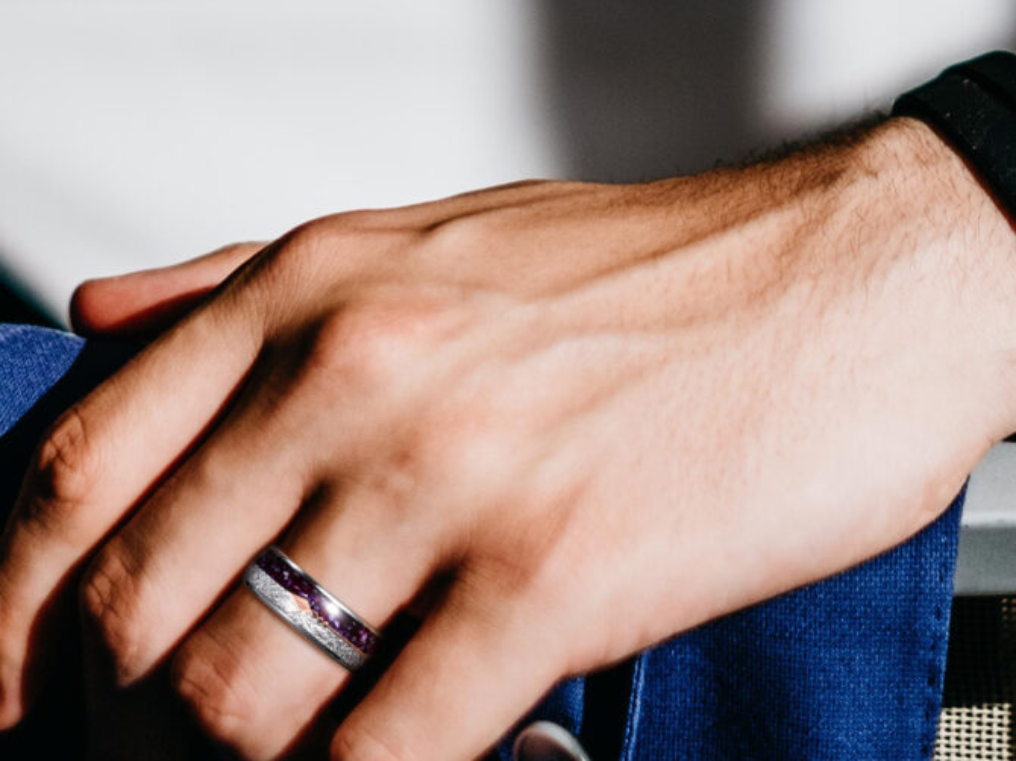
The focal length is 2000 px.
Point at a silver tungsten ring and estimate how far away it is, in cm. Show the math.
Position in the image: (311, 608)
Edges: (254, 561), (369, 657)
Size in pixels = sqrt((369 - 254)^2 + (657 - 561)^2) = 150 px
Real size: about 2.2 cm
Depth = focal length * real size / size in pixels = 2000 * 2.2 / 150 = 29.3 cm
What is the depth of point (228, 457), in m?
0.303
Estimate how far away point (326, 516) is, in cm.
29.9
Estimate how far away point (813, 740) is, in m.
0.299
